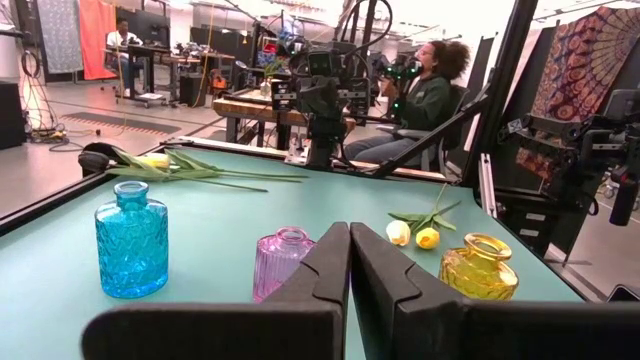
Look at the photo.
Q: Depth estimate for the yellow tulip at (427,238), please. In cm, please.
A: 48.9 cm
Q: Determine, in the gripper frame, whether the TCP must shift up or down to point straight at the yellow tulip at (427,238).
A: down
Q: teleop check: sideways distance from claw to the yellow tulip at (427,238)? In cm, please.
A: 14.8 cm right
